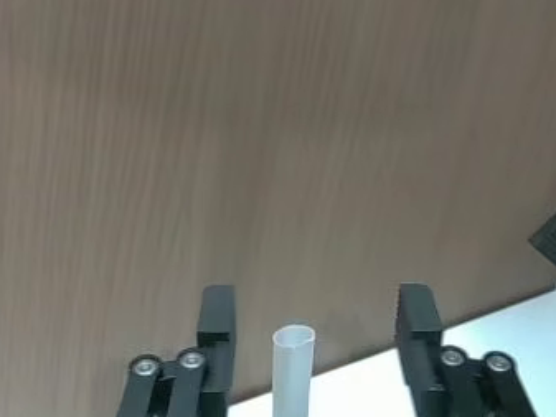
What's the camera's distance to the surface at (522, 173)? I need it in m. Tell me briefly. It's 0.621m away.
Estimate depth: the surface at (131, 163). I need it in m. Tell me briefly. The depth is 0.341m.
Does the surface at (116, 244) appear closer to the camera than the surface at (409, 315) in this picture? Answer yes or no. No.
